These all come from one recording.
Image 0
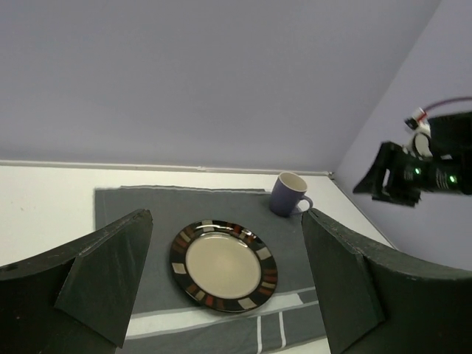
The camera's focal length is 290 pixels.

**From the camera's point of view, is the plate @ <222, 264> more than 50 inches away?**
no

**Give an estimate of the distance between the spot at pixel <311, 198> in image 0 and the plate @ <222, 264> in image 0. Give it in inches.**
17.2 inches

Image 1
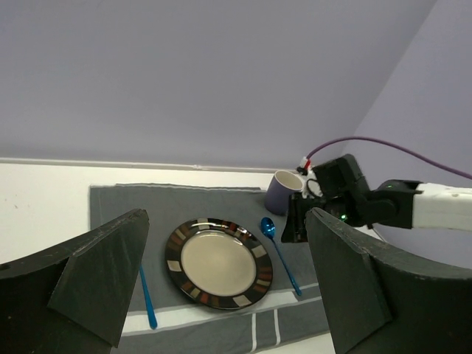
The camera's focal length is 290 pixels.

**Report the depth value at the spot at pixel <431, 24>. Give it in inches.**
31.9 inches

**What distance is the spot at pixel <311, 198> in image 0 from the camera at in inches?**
36.2 inches

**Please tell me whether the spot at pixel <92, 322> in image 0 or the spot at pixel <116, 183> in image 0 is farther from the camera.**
the spot at pixel <116, 183> in image 0

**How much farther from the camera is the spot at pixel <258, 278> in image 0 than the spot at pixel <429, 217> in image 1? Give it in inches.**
6.8 inches

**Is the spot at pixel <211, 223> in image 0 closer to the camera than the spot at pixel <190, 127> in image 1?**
yes

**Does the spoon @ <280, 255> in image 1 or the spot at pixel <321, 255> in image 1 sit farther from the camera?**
the spoon @ <280, 255> in image 1

